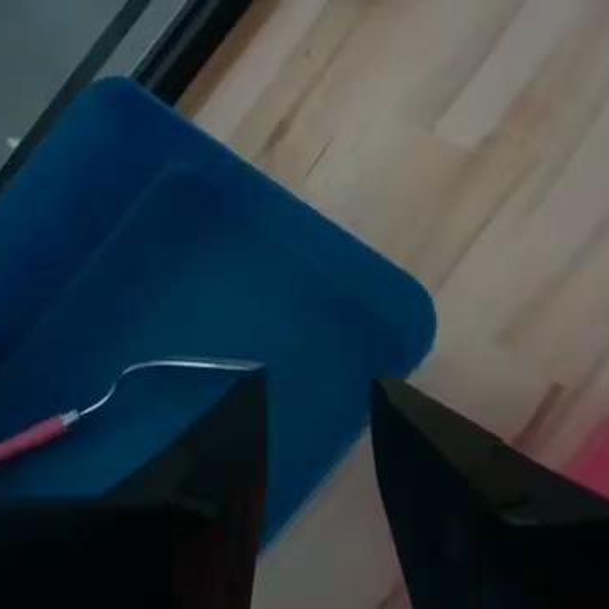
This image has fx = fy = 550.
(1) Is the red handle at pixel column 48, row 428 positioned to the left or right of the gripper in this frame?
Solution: Left, I think.
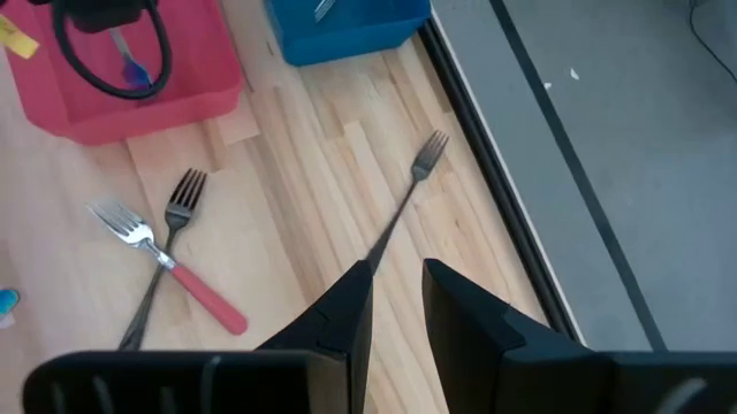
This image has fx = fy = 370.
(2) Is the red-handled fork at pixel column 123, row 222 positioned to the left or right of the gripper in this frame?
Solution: Left, I think.
